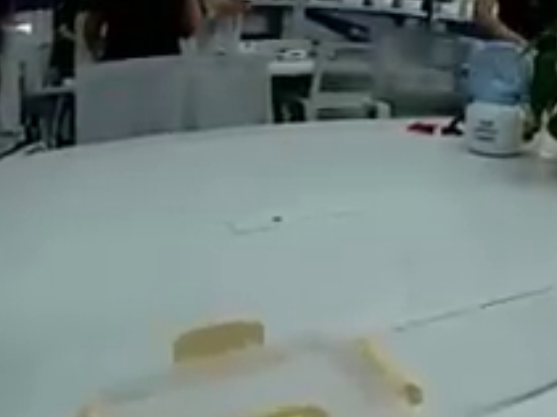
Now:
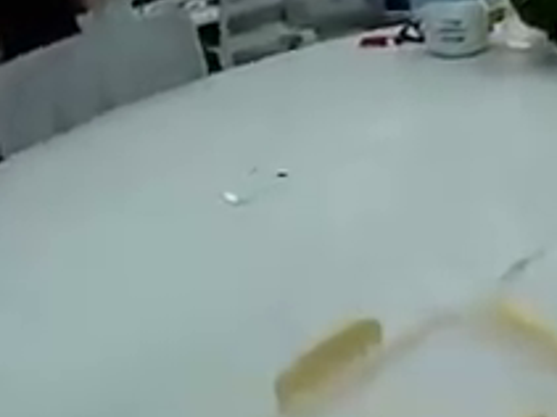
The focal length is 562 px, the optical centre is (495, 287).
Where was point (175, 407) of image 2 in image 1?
[118, 350]
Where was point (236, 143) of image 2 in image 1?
[260, 186]
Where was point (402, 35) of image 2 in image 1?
[450, 127]
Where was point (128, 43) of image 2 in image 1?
[211, 77]
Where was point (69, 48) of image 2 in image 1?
[162, 66]
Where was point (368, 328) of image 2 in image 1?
[252, 328]
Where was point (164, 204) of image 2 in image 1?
[182, 218]
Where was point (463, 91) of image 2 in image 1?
[469, 185]
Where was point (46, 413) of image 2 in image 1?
[33, 329]
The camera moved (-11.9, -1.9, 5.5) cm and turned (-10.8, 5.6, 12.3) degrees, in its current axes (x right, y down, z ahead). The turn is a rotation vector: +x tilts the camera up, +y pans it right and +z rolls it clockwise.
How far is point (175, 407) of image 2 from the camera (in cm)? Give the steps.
Match in image 1: (118, 350)
Lens distortion: too large to triangulate
Estimated depth: about 24.8 cm
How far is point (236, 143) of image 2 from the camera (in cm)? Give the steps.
Match in image 1: (260, 186)
Lens distortion: too large to triangulate
Estimated depth: about 56.2 cm
